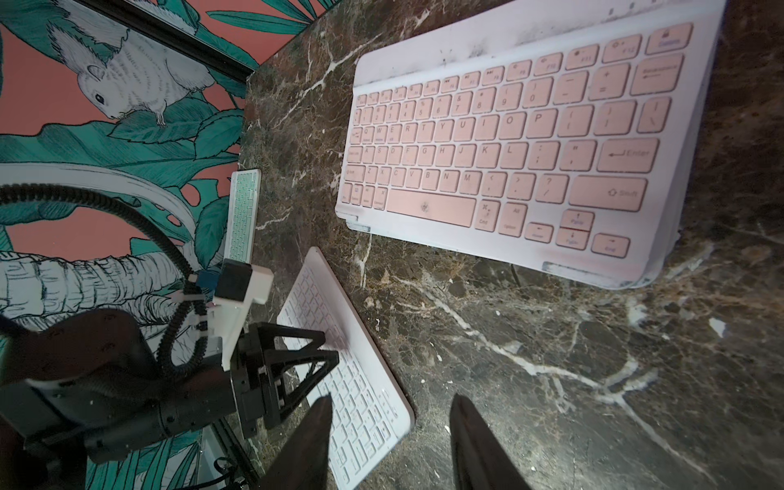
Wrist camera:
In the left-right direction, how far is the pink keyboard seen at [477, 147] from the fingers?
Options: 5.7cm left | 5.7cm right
5.7cm right
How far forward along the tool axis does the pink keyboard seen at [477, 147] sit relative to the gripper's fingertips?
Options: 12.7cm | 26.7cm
12.7cm
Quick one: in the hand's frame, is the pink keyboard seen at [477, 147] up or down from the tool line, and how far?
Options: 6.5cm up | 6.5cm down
6.5cm up
